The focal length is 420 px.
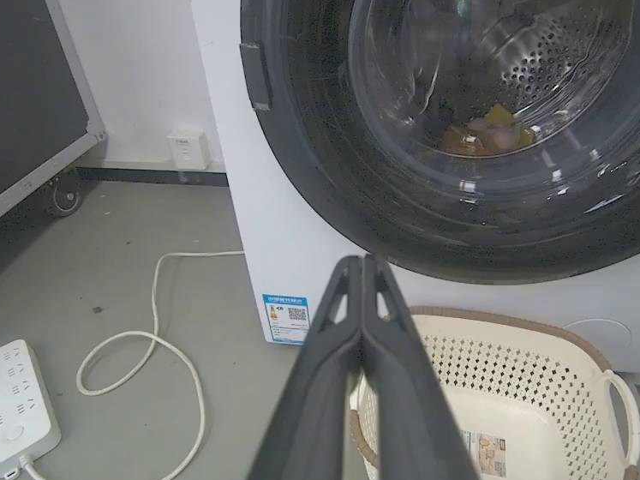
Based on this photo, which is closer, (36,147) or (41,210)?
(36,147)

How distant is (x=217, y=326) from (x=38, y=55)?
2.477 ft

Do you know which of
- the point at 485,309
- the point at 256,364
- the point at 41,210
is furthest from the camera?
the point at 41,210

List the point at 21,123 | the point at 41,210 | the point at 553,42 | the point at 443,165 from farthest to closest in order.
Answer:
1. the point at 41,210
2. the point at 21,123
3. the point at 443,165
4. the point at 553,42

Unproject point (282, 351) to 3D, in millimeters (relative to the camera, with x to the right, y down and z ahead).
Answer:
(-63, 194, 733)

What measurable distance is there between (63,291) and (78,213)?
336 millimetres

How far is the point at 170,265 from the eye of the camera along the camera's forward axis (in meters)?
0.965

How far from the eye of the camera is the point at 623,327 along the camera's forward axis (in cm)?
53.5

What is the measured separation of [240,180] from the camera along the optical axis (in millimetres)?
526

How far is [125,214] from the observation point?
3.820 feet

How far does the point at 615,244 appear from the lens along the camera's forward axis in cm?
41.1

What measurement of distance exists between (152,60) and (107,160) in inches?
14.57

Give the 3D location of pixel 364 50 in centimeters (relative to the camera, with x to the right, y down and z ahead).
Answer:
(4.6, -19.4, 42.5)

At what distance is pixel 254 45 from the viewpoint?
395 millimetres

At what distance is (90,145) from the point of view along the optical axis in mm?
1178

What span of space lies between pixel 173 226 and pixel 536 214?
0.889 metres

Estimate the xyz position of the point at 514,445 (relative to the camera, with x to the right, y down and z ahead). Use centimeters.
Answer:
(27.2, 28.9, 55.3)

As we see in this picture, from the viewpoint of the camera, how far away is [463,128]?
1.514 feet

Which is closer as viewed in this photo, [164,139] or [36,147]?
[36,147]

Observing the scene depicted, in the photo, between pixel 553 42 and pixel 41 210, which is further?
pixel 41 210

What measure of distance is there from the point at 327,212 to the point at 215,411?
1.251ft

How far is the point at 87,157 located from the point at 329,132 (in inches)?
43.03

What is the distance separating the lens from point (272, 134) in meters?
0.447
